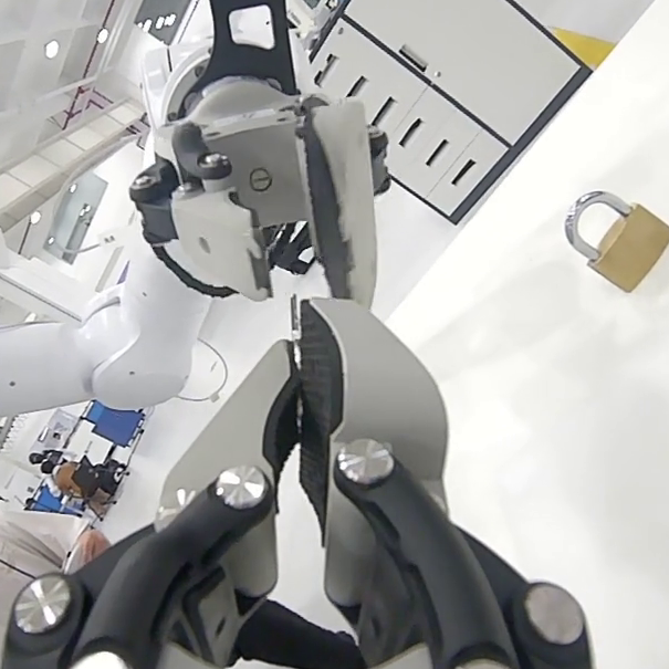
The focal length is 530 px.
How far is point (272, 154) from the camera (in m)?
0.205
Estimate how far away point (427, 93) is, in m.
1.972
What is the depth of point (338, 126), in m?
0.181
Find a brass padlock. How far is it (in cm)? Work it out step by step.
Position in the image: (638, 239)
Edge pixels: (591, 266), (635, 204)
Span in pixels = sqrt((635 - 591)^2 + (266 - 204)^2) = 76 px
Real span ≈ 4.3 cm
Distance = focal length * real span / span in pixels = 530 * 4.3 / 76 = 30.0 cm
